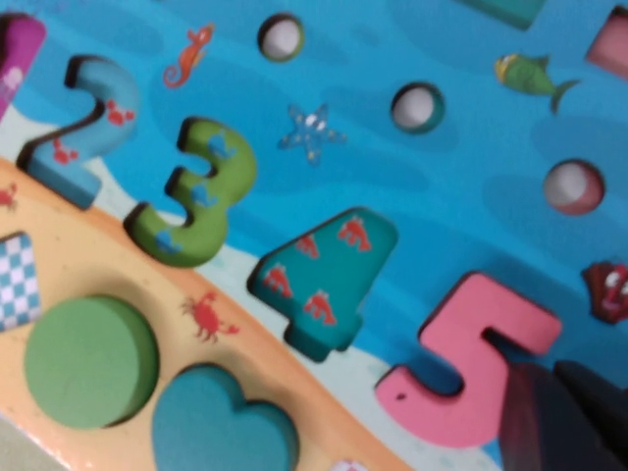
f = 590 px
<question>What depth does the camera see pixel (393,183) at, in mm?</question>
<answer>132 mm from the camera.</answer>
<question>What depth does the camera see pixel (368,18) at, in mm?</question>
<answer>134 mm from the camera.</answer>
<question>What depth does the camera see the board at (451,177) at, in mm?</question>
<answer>128 mm from the camera.</answer>
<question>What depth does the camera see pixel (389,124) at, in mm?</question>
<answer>132 mm from the camera.</answer>
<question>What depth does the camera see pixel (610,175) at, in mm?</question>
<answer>121 mm from the camera.</answer>
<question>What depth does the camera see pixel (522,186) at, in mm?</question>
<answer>125 mm from the camera.</answer>
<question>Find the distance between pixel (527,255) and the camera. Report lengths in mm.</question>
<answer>Pixel (527,255) sits about 124 mm away.</answer>
